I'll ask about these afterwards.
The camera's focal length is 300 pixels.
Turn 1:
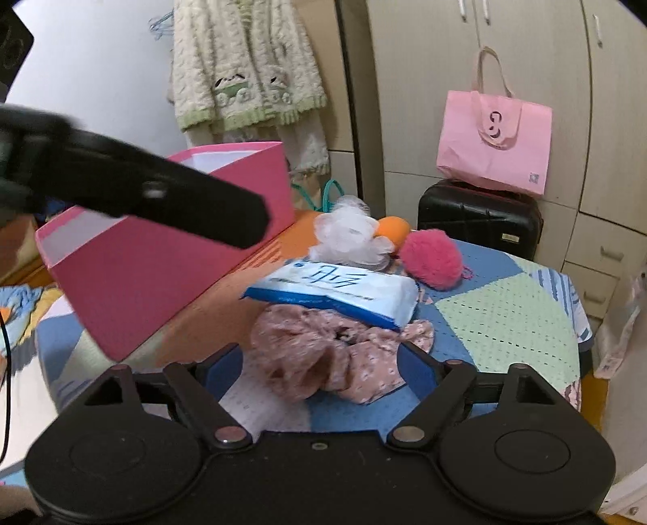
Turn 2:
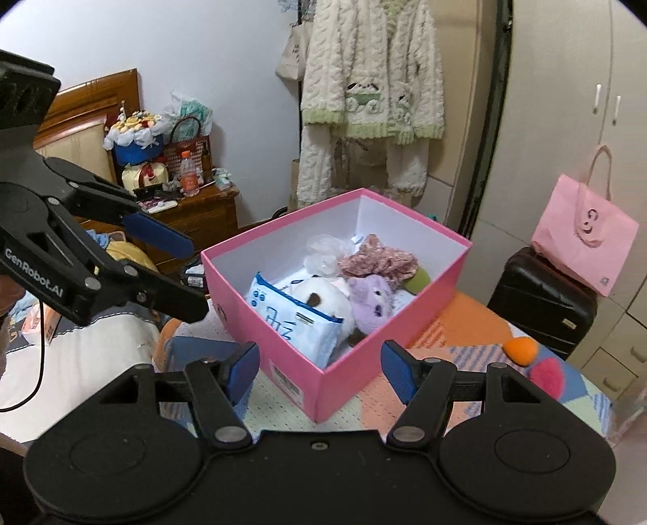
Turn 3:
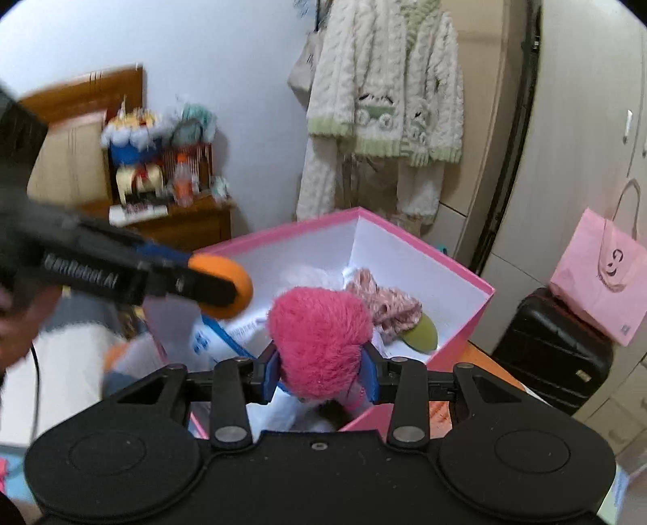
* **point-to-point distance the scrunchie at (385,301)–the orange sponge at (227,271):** 0.159 meters
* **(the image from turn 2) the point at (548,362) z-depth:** 0.297 meters
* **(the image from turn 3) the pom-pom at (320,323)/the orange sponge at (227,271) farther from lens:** the orange sponge
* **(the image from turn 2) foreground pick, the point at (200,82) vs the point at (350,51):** the point at (350,51)
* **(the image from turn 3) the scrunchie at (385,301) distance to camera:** 0.286 meters
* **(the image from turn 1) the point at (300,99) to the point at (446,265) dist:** 0.983 meters
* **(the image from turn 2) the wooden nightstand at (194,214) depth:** 1.039 meters
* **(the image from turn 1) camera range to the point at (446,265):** 0.238 meters
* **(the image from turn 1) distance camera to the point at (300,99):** 0.957 meters
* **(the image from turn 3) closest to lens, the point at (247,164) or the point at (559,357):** the point at (559,357)
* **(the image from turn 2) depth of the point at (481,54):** 0.770 meters
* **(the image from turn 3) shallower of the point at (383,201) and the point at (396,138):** the point at (396,138)
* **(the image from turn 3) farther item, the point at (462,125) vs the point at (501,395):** the point at (462,125)
